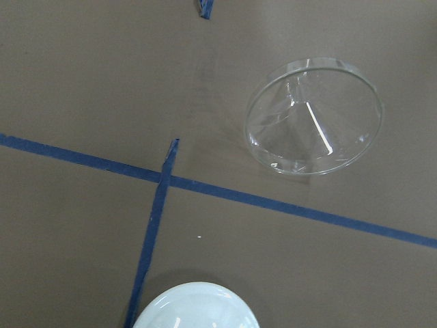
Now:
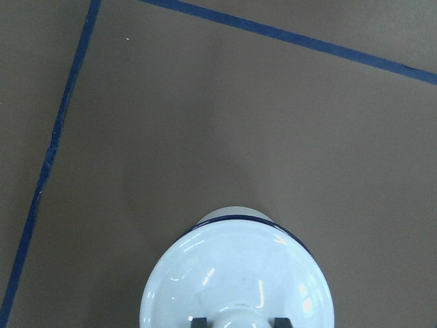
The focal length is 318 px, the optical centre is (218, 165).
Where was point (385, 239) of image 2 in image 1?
out of view
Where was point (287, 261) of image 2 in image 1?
out of view
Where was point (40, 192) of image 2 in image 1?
out of view
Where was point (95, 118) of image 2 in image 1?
out of view
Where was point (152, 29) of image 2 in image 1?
[224, 226]
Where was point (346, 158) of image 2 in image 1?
out of view
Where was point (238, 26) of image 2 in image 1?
[306, 218]
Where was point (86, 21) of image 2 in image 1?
[150, 221]
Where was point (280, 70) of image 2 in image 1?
[349, 257]
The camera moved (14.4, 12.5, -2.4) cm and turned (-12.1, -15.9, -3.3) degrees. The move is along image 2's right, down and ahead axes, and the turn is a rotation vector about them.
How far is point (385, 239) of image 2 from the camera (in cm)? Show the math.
Match in image 1: out of view, so can't triangulate
Depth by eye ~ 29.1 cm
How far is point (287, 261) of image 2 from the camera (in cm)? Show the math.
Match in image 1: out of view, so can't triangulate
Depth by eye ~ 16.8 cm
